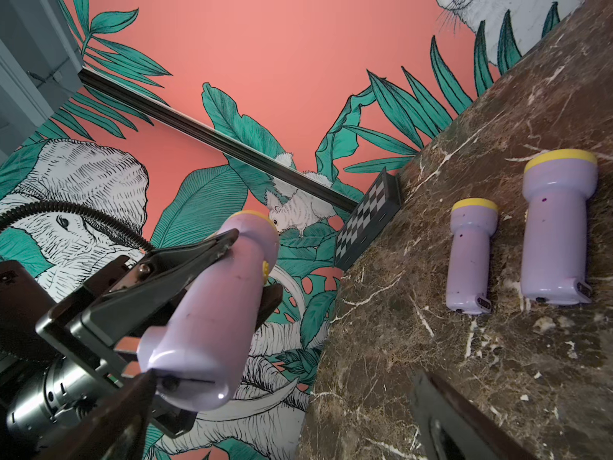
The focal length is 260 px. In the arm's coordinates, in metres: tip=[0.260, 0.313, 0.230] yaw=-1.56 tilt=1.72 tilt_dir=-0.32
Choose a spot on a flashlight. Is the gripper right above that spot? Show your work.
Flashlight: at (206, 318)
Where the gripper would land: (284, 383)
Error right in the image ≈ 0.004 m
Error up in the image ≈ 0.009 m
Image right, in the arm's axes = (cos(yaw), sin(yaw)) = (cos(-1.56), sin(-1.56)) = (0.011, -1.000)
Image up, in the arm's axes = (-sin(yaw), cos(yaw)) = (1.000, 0.011)
Move = error right · image right + error up · image up = 0.004 · (0.011, -1.000) + 0.009 · (1.000, 0.011) = (0.009, -0.004) m
Target = tip + move = (0.260, 0.313) + (0.009, -0.004) = (0.269, 0.309) m
Distance to move = √(0.009² + (-0.004)²) = 0.010 m
Lined up (within 0.02 m)? 0.010 < 0.02, so yes
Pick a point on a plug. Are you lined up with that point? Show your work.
Plug: at (127, 350)
Where the gripper would land: (284, 383)
Error right in the image ≈ -0.042 m
Error up in the image ≈ 0.035 m
Image right, in the arm's axes = (cos(yaw), sin(yaw)) = (cos(-1.56), sin(-1.56)) = (0.011, -1.000)
Image up, in the arm's axes = (-sin(yaw), cos(yaw)) = (1.000, 0.011)
Move = error right · image right + error up · image up = -0.042 · (0.011, -1.000) + 0.035 · (1.000, 0.011) = (0.035, 0.042) m
Target = tip + move = (0.260, 0.313) + (0.035, 0.042) = (0.295, 0.355) m
Distance to move = √(0.035² + 0.042²) = 0.055 m
Lined up (within 0.02 m)? 0.055 ≥ 0.02, so no
